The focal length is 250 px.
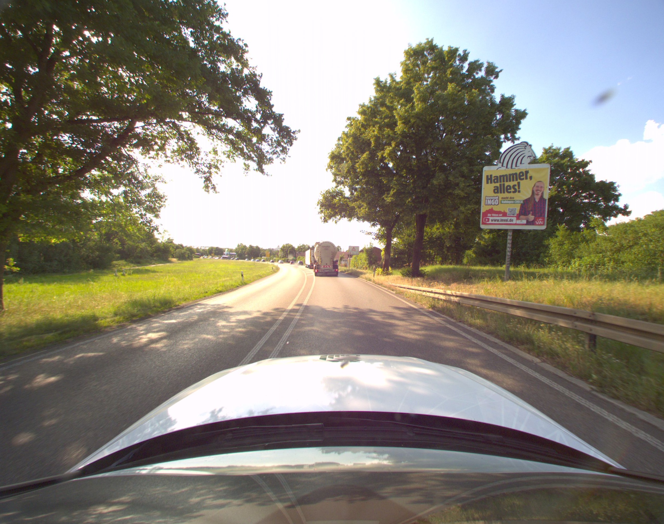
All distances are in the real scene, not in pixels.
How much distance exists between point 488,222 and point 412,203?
4.07m

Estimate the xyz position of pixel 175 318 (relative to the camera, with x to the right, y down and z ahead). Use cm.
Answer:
(-453, 161, 700)

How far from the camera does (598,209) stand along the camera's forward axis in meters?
29.0

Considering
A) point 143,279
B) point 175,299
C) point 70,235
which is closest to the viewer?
point 70,235

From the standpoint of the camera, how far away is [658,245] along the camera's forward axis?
15.2 m

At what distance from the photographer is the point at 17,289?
18.1 meters

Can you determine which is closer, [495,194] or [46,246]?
[46,246]

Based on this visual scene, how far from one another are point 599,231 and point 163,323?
33058 millimetres

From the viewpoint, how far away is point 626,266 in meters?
16.8

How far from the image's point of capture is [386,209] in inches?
633

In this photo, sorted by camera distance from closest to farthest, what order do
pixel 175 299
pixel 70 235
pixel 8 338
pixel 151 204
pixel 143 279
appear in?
pixel 8 338
pixel 70 235
pixel 175 299
pixel 151 204
pixel 143 279

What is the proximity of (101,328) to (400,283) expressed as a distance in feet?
39.4

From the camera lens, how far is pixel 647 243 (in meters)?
14.7

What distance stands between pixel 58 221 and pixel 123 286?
1770 centimetres

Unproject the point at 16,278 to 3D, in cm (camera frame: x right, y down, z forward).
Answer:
(-3017, 169, 2343)

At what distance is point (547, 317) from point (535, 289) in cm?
399

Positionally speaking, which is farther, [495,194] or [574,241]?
[574,241]

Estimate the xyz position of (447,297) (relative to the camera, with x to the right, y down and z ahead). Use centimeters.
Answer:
(356, 117, 796)

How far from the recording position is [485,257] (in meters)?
46.5

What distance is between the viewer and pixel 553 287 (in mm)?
6620

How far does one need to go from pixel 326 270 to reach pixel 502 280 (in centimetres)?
1735

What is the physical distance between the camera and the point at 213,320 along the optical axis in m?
6.63

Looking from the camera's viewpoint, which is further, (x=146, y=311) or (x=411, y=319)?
(x=146, y=311)
